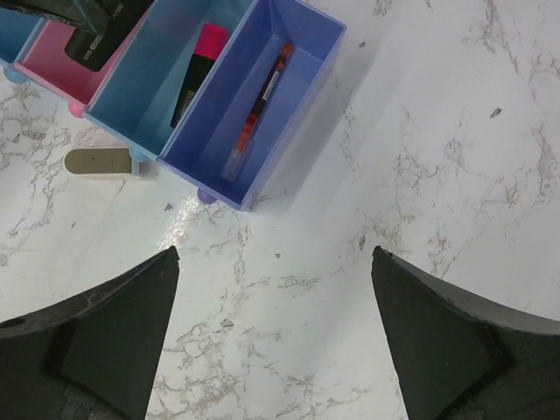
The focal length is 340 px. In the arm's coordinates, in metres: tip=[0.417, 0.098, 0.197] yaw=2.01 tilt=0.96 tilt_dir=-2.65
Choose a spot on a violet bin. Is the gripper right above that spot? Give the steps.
Violet bin: at (306, 71)
Going straight down, the gripper lands at: (289, 250)
Gap right in the picture ≈ 0.019 m
Gap up in the picture ≈ 0.173 m
Picture right, in the arm's axes = (cos(yaw), sin(yaw)) = (cos(2.01), sin(2.01)) = (-0.425, 0.905)
Picture up, in the arm's axes = (-sin(yaw), cos(yaw)) = (-0.905, -0.425)
Move = gap right × picture right + gap up × picture up = 0.019 × (-0.425, 0.905) + 0.173 × (-0.905, -0.425) = (-0.165, -0.056) m
Goal = tip + move = (0.417, 0.098) + (-0.165, -0.056) = (0.252, 0.042) m
Distance to move = √((-0.165)² + (-0.056)²) = 0.174 m
Lined up (within 0.02 m)? 0.174 ≥ 0.02, so no
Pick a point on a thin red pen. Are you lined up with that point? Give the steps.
Thin red pen: at (258, 109)
Going straight down, the gripper lands at: (289, 250)
Gap right in the picture ≈ -0.027 m
Gap up in the picture ≈ 0.133 m
Picture right, in the arm's axes = (cos(yaw), sin(yaw)) = (cos(2.01), sin(2.01)) = (-0.425, 0.905)
Picture up, in the arm's axes = (-sin(yaw), cos(yaw)) = (-0.905, -0.425)
Move = gap right × picture right + gap up × picture up = -0.027 × (-0.425, 0.905) + 0.133 × (-0.905, -0.425) = (-0.109, -0.081) m
Goal = tip + move = (0.417, 0.098) + (-0.109, -0.081) = (0.308, 0.017) m
Distance to move = √((-0.109)² + (-0.081)²) = 0.136 m
Lined up (within 0.02 m)? 0.136 ≥ 0.02, so no
